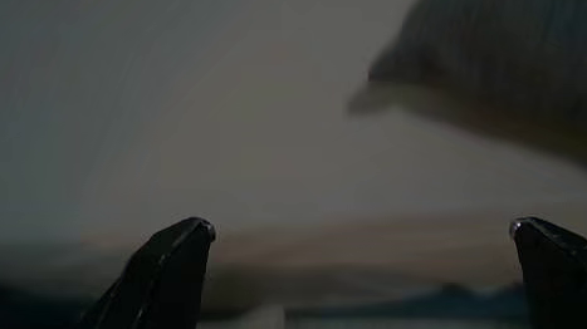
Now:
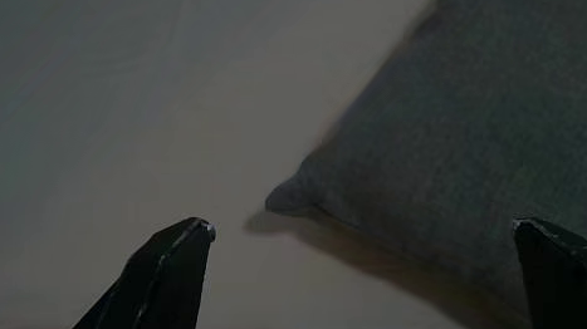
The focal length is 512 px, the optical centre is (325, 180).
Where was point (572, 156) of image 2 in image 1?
out of view
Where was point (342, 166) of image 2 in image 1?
[455, 11]
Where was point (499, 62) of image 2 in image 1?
out of view
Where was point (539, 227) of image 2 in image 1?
on the gripper
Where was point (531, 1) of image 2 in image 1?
out of view
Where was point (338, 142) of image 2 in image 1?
out of view
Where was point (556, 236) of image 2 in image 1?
on the gripper
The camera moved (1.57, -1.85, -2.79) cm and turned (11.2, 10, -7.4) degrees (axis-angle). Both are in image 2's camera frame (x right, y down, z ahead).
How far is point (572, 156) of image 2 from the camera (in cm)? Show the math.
In image 1: out of view, so can't triangulate
Depth by eye ≈ 27.4 cm
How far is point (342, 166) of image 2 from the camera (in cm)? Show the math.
In image 1: (455, 11)
Lens distortion: small
Without the rotation = (455, 11) rotated by (-11.2, -10, 7.4) degrees = (373, 131)
Disparity in y = 131 − 166 = -35 px
Pixels from centre = 131 − 180 = -49 px
Depth = (focal length × move down − pixels from centre × move ahead) ÷ disparity = (512 × (-1.85) − (-49) × (-2.79)) ÷ (-35) = (-947.2 − 136.71) ÷ (-35) = -1083.91 ÷ (-35) = 31.0 cm
